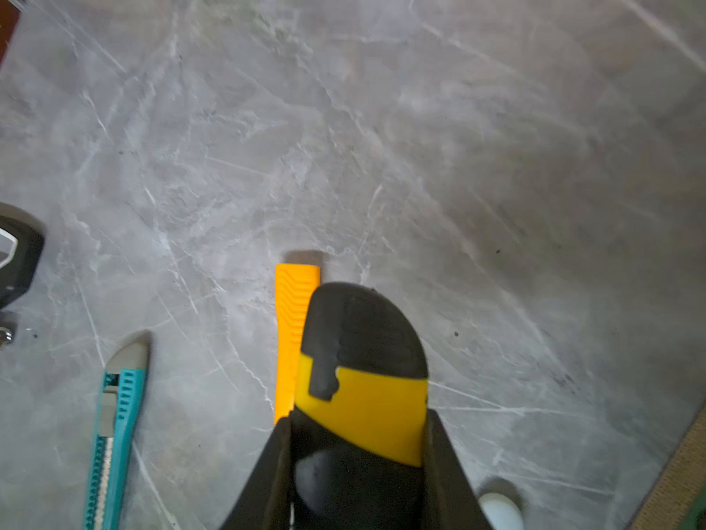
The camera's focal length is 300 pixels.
the spot at (x=29, y=502) camera distance: 231 millimeters
straight-line distance the spot at (x=29, y=502) to the spot at (x=532, y=339): 412 millimeters
camera depth of the spot at (x=147, y=274): 253 millimeters
the spot at (x=532, y=339) depth from viewpoint: 206 millimeters
Euclidean the spot at (x=147, y=274)–the spot at (x=352, y=176): 197 millimeters
depth to the spot at (x=352, y=176): 243 millimeters
further back: the spot at (x=358, y=165) or the spot at (x=538, y=283): The spot at (x=358, y=165)
the spot at (x=613, y=424) depth from viewpoint: 192 millimeters
